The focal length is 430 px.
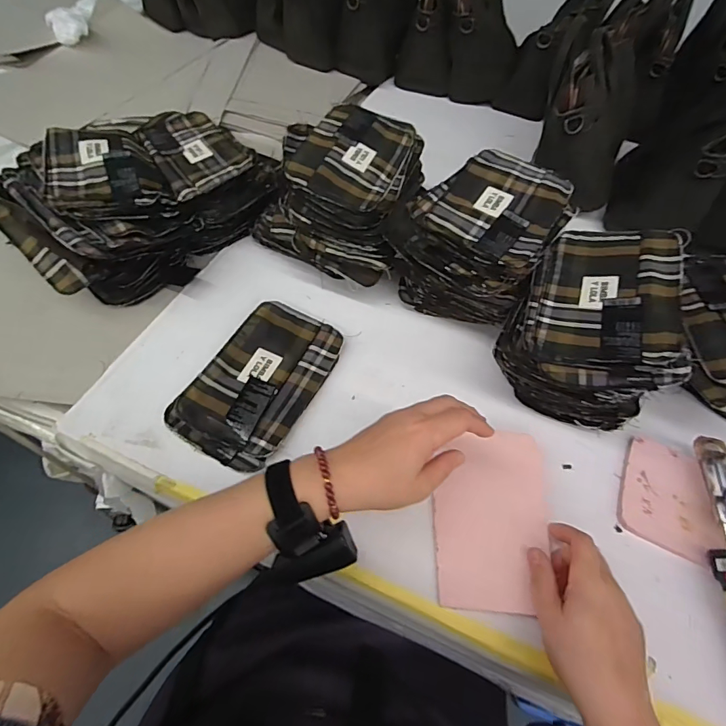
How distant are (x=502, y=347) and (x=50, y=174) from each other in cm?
58.7

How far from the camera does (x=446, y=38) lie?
0.824 m

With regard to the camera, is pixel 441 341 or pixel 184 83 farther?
pixel 184 83

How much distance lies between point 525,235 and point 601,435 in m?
0.247

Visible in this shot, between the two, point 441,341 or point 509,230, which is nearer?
point 509,230

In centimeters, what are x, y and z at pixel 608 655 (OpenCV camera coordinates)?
(18.3, 21.8, 33.1)

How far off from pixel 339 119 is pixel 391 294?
0.846 ft

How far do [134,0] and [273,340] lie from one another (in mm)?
1172

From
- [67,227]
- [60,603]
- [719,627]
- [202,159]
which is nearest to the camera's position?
[60,603]

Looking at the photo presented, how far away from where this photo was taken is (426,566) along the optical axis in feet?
1.409

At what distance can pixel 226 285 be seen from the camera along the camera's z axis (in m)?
0.605

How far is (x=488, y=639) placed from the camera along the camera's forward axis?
0.397 meters

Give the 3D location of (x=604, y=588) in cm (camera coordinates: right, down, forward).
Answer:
(19.7, 18.4, 36.0)

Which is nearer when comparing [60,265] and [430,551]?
[430,551]

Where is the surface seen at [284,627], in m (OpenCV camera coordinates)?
(-0.097, 0.324, 0.543)

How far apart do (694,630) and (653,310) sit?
303 millimetres

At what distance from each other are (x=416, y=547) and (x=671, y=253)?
41.3 centimetres

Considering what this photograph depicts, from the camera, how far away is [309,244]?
543mm

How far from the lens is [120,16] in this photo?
1024mm

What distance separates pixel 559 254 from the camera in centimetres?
51.0

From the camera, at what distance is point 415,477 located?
13.67 inches

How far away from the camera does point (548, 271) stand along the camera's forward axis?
49.8 centimetres

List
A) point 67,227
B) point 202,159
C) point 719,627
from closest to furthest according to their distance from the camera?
point 719,627 → point 67,227 → point 202,159
